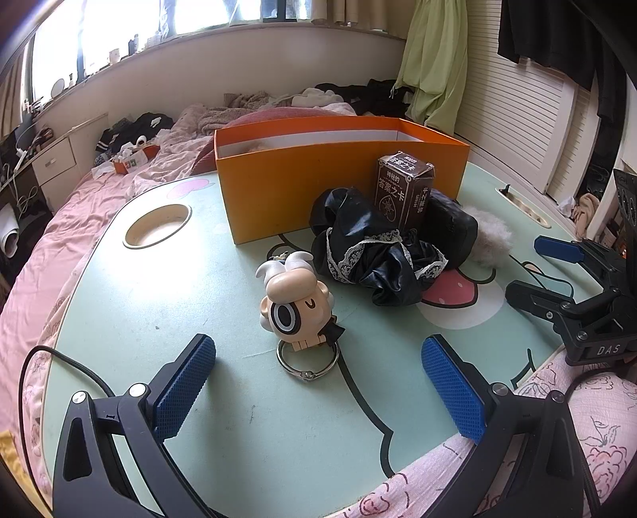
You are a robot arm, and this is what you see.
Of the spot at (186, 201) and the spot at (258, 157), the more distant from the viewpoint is the spot at (186, 201).
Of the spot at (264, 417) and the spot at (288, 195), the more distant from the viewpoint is the spot at (288, 195).
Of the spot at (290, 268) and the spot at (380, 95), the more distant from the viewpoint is the spot at (380, 95).
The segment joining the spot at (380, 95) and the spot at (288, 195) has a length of 1237mm.
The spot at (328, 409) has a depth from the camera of 92mm.
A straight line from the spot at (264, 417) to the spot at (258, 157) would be 139mm long.
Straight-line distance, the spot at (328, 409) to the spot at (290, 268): 63mm.
